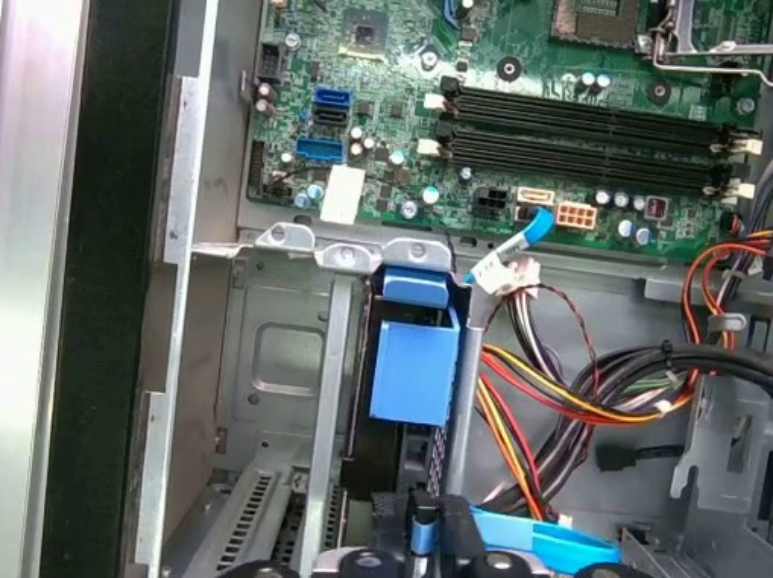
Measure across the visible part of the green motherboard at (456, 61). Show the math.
True span: about 24.5 cm
Endpoints: (261, 40), (758, 94)
Span in the image = sqrt((758 - 261)^2 + (94 - 40)^2) = 500 px
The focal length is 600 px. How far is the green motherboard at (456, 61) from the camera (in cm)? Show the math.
Depth = focal length * true span / span in the image = 600 * 24.5 / 500 = 29.4 cm
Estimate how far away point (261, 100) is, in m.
0.279
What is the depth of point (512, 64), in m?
0.292
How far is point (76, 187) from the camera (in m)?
0.138
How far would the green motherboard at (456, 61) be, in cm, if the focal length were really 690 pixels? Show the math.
Depth = focal length * true span / span in the image = 690 * 24.5 / 500 = 33.8 cm
